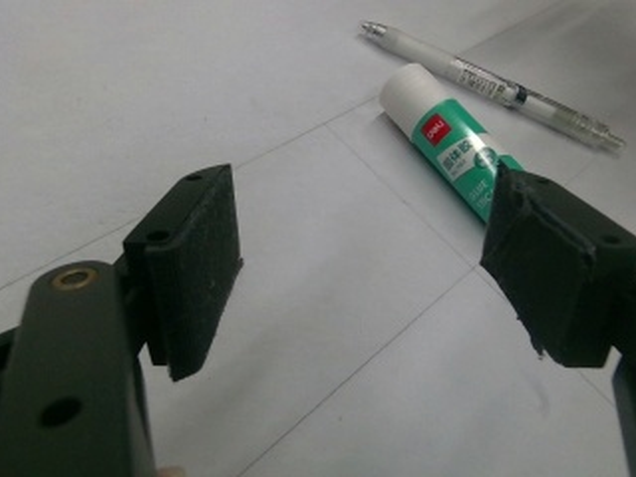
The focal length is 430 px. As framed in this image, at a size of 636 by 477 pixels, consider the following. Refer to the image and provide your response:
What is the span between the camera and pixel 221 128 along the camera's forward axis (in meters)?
0.188

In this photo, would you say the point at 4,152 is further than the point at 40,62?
No

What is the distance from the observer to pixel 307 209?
17.2 cm

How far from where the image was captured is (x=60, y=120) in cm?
17.8

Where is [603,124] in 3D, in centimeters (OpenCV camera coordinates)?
(15.2, -6.1, 22.2)

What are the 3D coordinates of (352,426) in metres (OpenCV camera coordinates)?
(0.011, 0.058, 0.132)

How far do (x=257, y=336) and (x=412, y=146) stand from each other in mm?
113

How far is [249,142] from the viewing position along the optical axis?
0.609 ft

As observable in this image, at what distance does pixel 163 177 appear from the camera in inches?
6.72

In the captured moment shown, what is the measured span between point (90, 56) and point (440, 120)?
6.32 inches

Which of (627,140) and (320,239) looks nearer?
(320,239)

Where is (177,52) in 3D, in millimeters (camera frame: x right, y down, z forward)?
(-67, -90, 209)

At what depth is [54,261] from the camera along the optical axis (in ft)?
0.484

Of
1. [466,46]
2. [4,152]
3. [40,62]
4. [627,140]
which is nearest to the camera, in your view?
[4,152]

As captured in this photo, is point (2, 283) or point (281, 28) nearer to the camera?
point (2, 283)

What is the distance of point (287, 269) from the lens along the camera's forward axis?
15.7cm

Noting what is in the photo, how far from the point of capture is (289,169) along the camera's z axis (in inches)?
7.12

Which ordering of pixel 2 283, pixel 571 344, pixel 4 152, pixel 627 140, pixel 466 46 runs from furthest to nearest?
pixel 466 46 > pixel 627 140 > pixel 4 152 > pixel 2 283 > pixel 571 344

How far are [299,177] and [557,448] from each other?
0.437ft

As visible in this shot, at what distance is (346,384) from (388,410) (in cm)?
1.5

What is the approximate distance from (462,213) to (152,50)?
6.42 inches

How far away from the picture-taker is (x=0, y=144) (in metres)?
0.169

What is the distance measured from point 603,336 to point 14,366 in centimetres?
9.2
